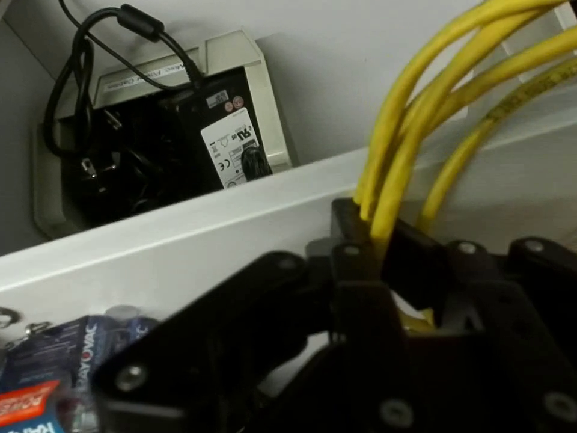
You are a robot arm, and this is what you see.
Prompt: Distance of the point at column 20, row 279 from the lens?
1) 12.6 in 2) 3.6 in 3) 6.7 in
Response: 3

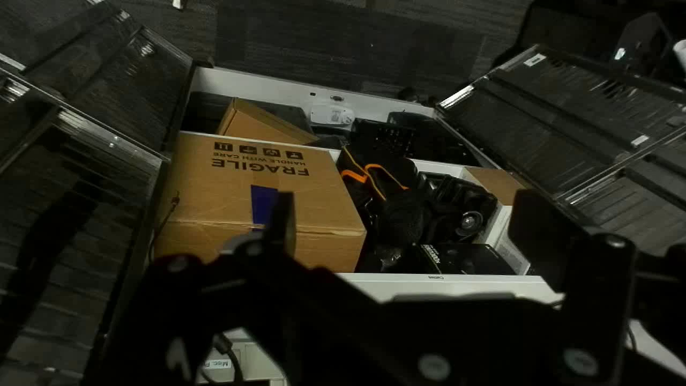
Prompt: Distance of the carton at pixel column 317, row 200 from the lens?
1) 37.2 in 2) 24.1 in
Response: 2

